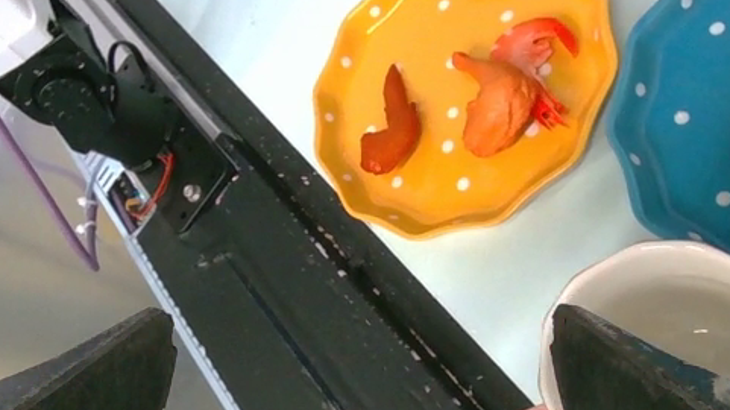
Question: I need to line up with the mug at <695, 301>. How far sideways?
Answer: Right by 12.1 centimeters.

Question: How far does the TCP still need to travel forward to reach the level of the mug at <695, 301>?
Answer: About 5.3 centimeters.

